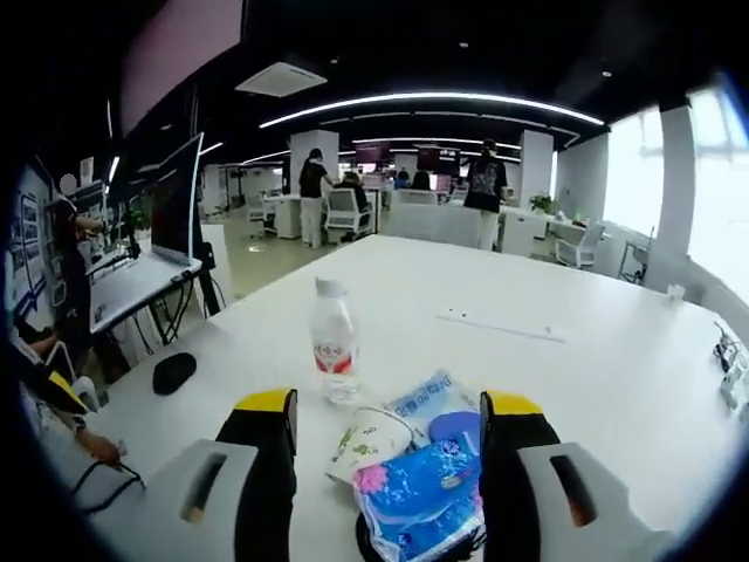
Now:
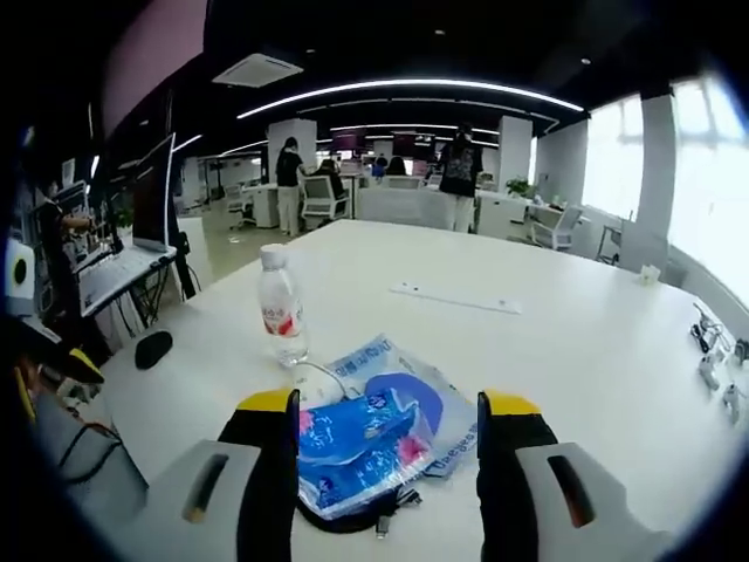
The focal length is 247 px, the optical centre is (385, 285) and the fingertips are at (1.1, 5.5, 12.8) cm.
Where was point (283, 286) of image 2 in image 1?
[341, 318]
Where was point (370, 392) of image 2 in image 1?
[438, 436]
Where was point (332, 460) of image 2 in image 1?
[417, 519]
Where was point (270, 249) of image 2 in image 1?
[326, 277]
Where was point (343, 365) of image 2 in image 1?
[403, 404]
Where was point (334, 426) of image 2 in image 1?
[410, 479]
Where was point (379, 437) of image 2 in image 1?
[458, 486]
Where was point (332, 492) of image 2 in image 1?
[411, 546]
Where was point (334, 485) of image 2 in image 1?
[412, 538]
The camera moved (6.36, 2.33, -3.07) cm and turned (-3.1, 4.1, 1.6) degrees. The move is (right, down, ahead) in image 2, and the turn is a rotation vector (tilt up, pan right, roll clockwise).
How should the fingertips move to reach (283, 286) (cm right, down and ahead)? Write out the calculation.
Same point in image 1: (341, 318)
Lens distortion: too large to triangulate
Depth ≈ 28.4 cm
Right of the camera ≈ -12.5 cm
Down from the camera ≈ 0.1 cm
Offset = (right, down, depth) − fingertips = (-12.5, 0.1, 28.4) − (1.1, 5.5, 12.8) = (-13.6, -5.4, 15.6) cm
Between the fingers? no
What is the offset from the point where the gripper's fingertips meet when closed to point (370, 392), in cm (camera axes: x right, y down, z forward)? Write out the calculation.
Same point in image 1: (438, 436)
Lens distortion: too large to triangulate
Depth ≈ 28.9 cm
Right of the camera ≈ -1.9 cm
Down from the camera ≈ 13.5 cm
Offset = (right, down, depth) − fingertips = (-1.9, 13.5, 28.9) − (1.1, 5.5, 12.8) = (-3.0, 8.0, 16.1) cm
Between the fingers? no
